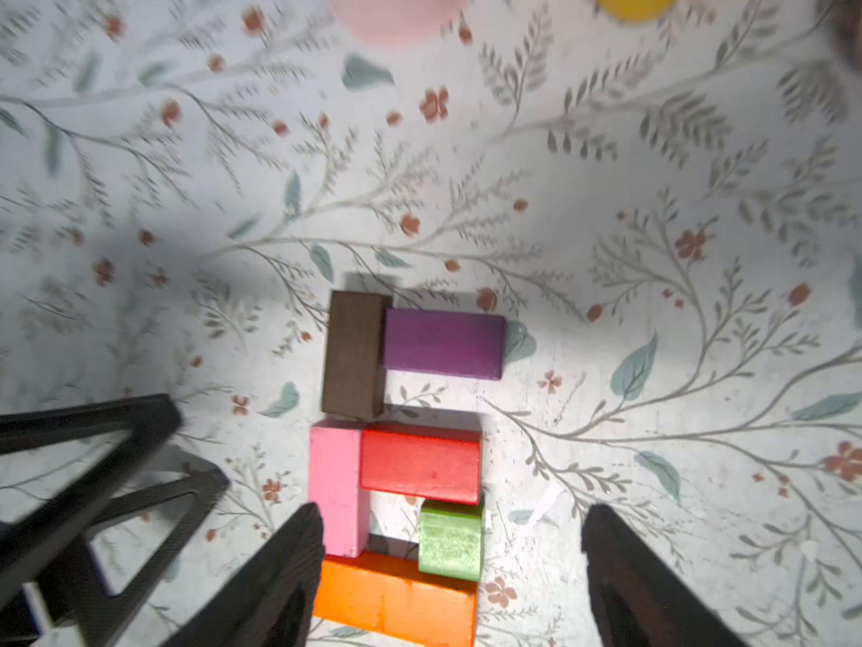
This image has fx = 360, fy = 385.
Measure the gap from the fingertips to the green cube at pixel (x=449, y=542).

About 9.4 centimetres

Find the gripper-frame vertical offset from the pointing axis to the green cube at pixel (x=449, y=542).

Down: 8.0 centimetres

